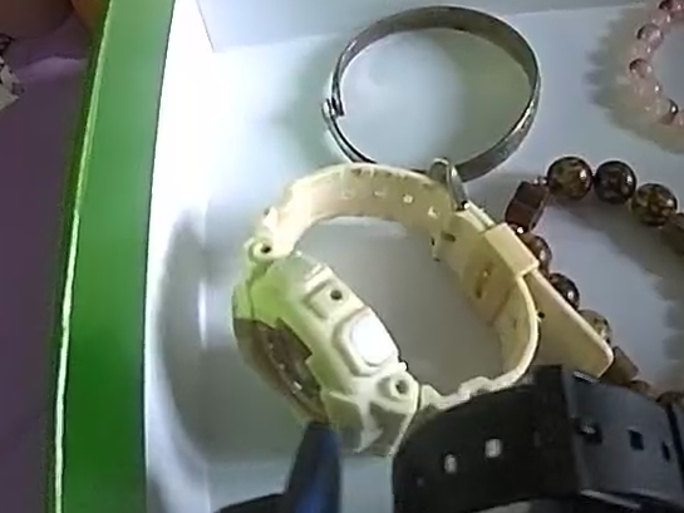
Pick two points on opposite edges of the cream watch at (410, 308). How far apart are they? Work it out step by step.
True size ≈ 6.0 cm
Endpoints: (293, 405), (509, 227)
Size in the image = sqrt((509 - 293)^2 + (405 - 227)^2) = 280 px
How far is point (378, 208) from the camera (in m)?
0.184
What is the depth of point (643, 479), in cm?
10.0
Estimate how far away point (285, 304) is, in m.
0.140
